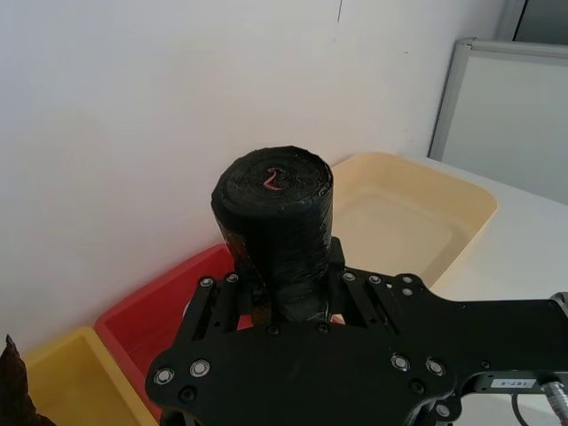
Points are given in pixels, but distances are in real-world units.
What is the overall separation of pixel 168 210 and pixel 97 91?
0.153m

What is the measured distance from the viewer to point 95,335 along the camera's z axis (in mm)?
362

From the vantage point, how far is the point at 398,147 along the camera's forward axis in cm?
85.8

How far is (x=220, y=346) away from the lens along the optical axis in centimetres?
11.7

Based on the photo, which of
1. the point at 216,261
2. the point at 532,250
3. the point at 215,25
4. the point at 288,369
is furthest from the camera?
the point at 532,250

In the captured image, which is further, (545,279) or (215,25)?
(545,279)

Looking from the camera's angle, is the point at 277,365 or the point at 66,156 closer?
the point at 277,365

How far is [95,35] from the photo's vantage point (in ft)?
0.965

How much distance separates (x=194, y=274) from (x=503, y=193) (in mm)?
686

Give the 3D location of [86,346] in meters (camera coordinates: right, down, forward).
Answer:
(-0.206, 0.139, 0.363)

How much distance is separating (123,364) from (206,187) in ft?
0.721

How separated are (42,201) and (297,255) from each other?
282mm

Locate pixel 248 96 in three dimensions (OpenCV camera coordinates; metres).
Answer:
(-0.044, -0.150, 0.444)

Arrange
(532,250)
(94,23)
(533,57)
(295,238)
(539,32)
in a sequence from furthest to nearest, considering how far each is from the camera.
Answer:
(539,32), (533,57), (532,250), (94,23), (295,238)

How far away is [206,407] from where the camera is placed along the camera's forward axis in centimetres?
9.6

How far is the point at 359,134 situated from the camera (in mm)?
690

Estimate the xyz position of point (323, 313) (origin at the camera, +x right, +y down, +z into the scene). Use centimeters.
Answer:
(1.9, 4.6, 16.3)

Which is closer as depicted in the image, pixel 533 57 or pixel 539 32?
pixel 533 57

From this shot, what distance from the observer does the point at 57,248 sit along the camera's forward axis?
0.335m

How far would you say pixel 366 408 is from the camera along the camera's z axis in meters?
0.094

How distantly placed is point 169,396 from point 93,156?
292mm

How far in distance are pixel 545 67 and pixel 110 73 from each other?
0.912 metres

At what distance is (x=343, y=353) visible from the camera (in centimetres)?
10.9
